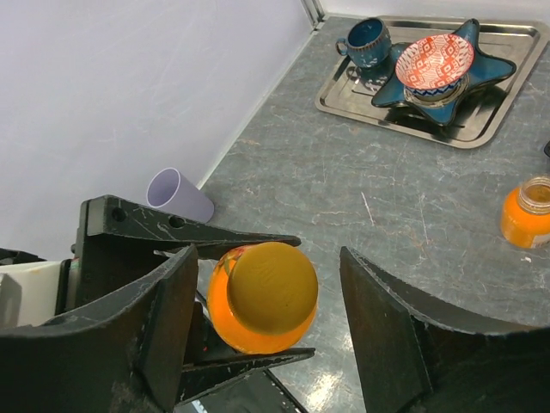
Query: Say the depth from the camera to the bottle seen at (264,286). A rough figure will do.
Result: 16 cm
